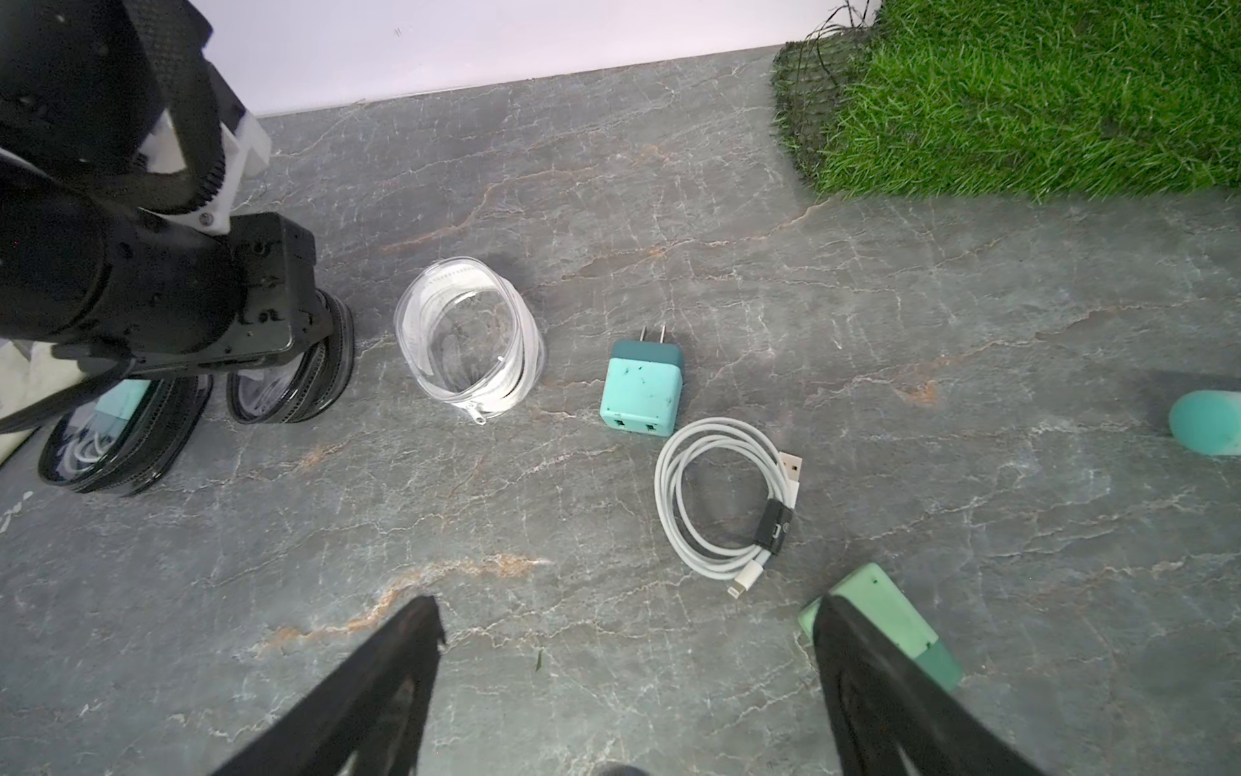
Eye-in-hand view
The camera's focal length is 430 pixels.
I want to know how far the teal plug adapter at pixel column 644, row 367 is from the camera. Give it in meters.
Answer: 0.246 meters
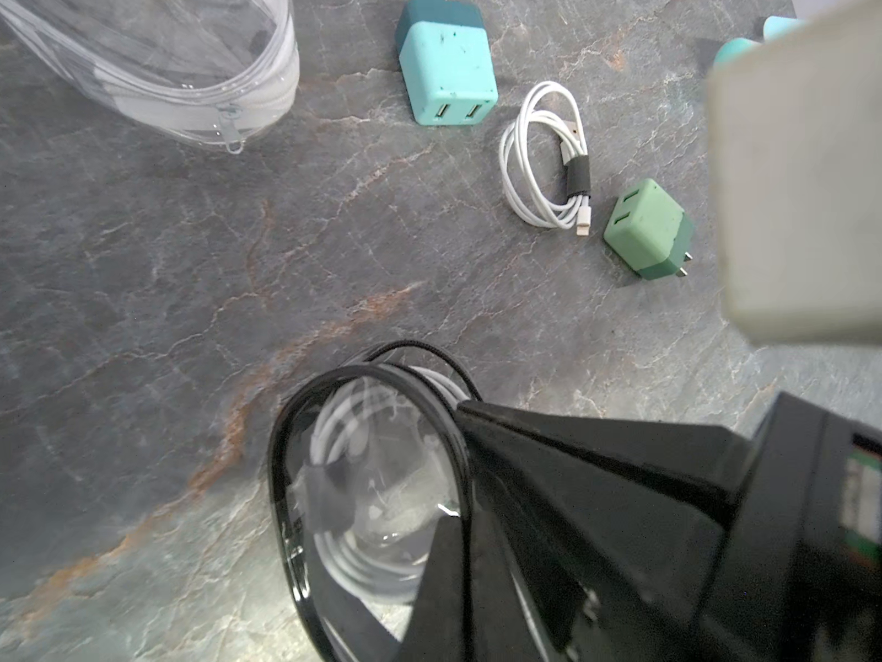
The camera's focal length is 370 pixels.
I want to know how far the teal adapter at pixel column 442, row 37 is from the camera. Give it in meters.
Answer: 0.174 meters
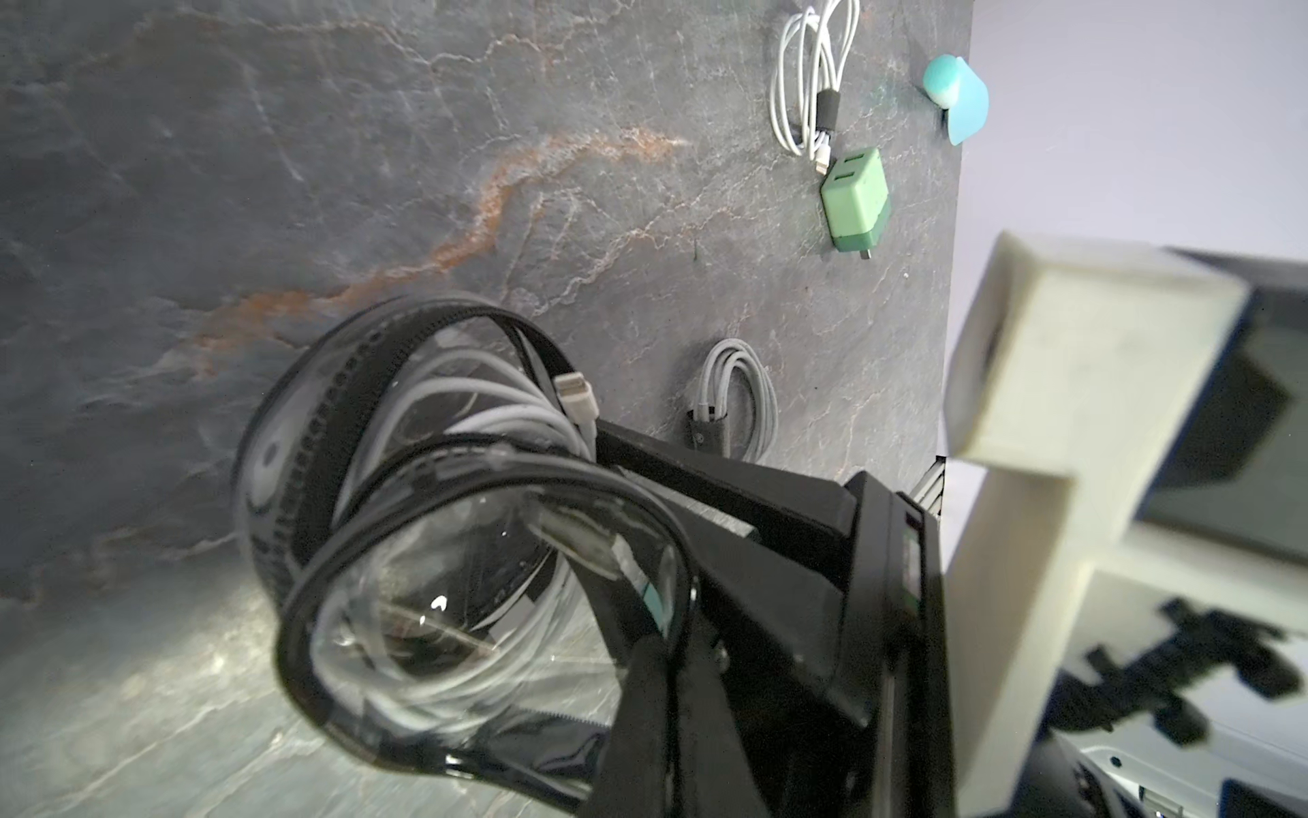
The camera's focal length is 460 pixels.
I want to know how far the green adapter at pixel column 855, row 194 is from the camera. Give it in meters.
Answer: 0.278 meters
